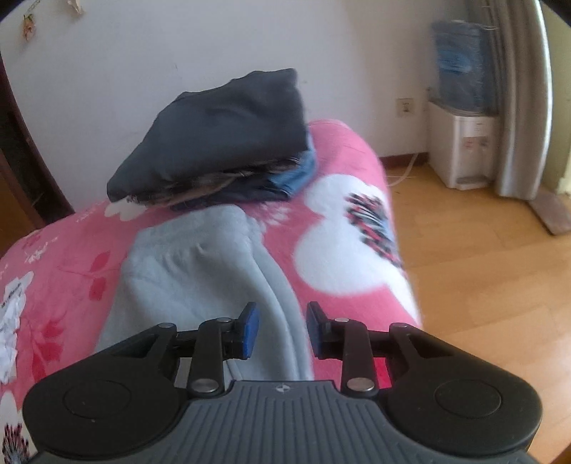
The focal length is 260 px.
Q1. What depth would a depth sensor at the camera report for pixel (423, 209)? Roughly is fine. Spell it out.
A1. ninety-nine centimetres

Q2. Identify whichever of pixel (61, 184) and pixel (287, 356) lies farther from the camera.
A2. pixel (61, 184)

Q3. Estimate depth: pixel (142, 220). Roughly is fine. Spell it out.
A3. forty-two centimetres

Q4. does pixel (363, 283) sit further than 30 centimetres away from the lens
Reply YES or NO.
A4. NO

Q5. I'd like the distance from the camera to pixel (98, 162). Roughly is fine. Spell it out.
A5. one hundred eighteen centimetres

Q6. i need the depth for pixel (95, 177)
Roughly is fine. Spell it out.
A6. one hundred twenty-four centimetres

